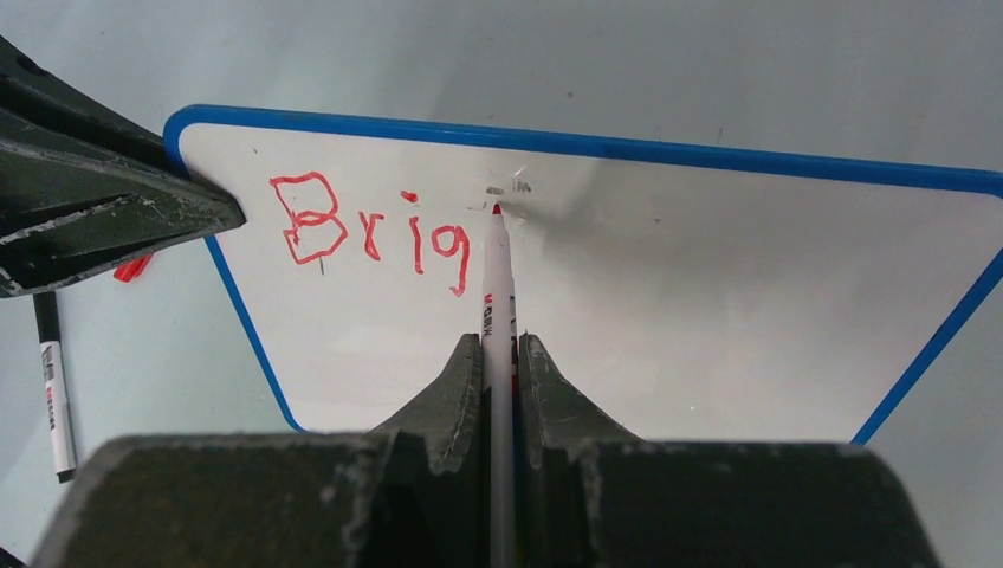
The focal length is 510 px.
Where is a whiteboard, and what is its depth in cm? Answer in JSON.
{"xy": [750, 284], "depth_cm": 17.9}
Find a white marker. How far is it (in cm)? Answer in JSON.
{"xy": [499, 346], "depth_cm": 12.7}
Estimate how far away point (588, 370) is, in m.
0.23
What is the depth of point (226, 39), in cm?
39.8
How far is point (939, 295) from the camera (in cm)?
16.7
